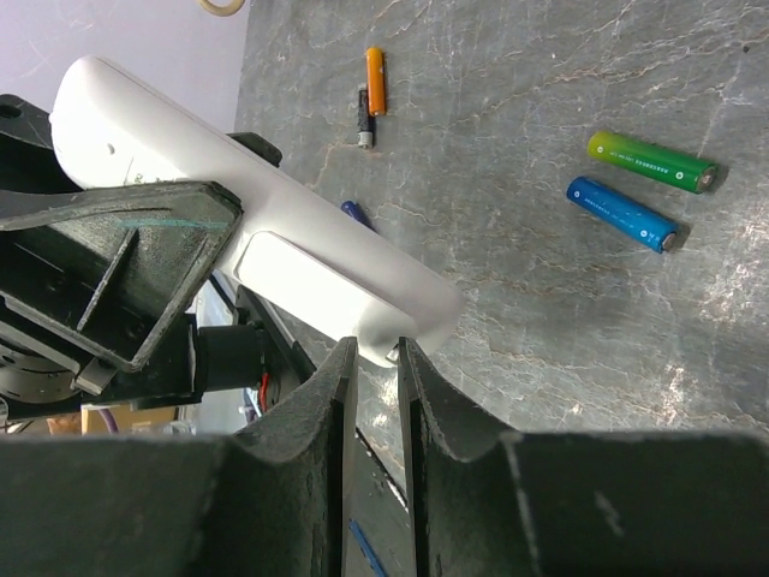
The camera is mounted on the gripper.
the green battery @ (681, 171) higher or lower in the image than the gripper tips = higher
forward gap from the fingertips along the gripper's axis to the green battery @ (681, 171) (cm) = 4
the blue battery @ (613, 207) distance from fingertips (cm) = 10
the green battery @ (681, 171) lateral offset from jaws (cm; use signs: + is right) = +10
